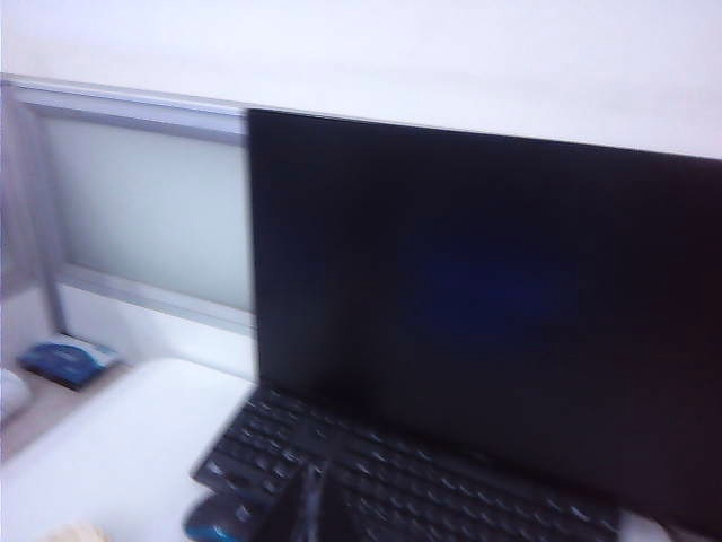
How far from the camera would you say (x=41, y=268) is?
0.82m

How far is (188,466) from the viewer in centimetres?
60.3

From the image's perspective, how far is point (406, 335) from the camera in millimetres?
522

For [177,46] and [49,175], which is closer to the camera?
[177,46]

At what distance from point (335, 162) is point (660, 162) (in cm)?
26.5

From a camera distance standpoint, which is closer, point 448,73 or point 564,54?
point 564,54

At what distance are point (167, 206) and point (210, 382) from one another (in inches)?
10.10

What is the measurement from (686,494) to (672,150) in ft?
1.03

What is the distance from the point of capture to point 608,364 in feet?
1.49

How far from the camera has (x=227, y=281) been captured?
2.387ft

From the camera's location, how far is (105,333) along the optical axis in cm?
84.0

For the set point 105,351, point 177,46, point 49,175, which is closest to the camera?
point 177,46

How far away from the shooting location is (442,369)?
0.52m

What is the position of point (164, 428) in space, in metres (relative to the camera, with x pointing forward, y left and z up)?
(0.654, 0.258, -0.202)

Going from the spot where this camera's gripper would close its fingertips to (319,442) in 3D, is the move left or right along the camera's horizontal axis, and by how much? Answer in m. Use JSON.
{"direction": "left", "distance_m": 0.046}

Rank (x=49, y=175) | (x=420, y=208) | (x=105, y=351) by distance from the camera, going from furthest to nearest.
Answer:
(x=105, y=351)
(x=49, y=175)
(x=420, y=208)

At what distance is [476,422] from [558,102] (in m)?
0.33

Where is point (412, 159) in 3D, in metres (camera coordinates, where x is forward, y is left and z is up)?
(0.449, -0.039, 0.096)

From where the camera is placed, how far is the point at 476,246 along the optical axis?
45.7cm

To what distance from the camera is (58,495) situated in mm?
556

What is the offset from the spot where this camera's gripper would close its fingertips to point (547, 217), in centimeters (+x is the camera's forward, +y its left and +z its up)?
(33.0, -15.8, 8.0)

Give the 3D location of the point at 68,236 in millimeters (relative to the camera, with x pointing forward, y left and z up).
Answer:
(816, 473, 52)

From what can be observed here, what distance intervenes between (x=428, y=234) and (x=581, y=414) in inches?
8.76

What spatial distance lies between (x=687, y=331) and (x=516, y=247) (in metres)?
0.15

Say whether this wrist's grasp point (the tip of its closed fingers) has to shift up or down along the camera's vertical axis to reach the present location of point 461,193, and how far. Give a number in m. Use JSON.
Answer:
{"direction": "up", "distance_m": 0.103}

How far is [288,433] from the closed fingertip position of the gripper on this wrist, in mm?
538
